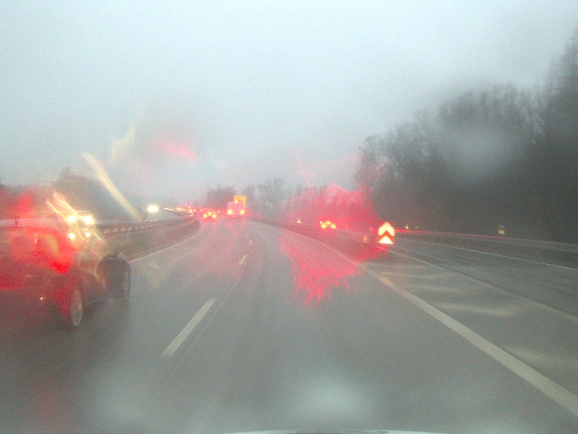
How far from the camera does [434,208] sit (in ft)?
68.2

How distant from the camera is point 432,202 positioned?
2073cm

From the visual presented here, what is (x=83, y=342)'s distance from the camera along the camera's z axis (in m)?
6.92

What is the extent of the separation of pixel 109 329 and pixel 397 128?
15028 millimetres

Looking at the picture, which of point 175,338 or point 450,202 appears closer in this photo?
point 175,338

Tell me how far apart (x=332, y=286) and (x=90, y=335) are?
14249 millimetres

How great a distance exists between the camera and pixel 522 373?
5549 mm

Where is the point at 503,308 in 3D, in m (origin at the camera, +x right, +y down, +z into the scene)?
(3.47, 1.41, 9.34)

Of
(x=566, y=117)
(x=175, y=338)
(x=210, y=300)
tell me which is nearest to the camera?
(x=175, y=338)

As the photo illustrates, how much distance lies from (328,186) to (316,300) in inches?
433

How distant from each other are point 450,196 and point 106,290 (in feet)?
48.1

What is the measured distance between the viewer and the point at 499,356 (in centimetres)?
633

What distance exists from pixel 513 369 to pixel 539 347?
890mm

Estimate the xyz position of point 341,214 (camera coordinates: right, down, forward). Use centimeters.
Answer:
(194, -8, 2125)

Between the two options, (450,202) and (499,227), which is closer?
(450,202)

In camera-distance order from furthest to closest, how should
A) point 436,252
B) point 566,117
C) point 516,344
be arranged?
point 566,117, point 436,252, point 516,344

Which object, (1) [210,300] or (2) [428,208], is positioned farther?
(2) [428,208]

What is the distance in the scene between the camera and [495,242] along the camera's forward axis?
28911mm

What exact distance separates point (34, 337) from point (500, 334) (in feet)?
18.0

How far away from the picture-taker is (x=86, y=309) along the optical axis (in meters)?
8.19

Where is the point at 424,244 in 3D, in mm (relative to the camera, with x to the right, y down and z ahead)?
(4863, 925, 20730)

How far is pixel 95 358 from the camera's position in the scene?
21.2 feet

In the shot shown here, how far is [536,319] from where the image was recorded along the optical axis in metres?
8.89
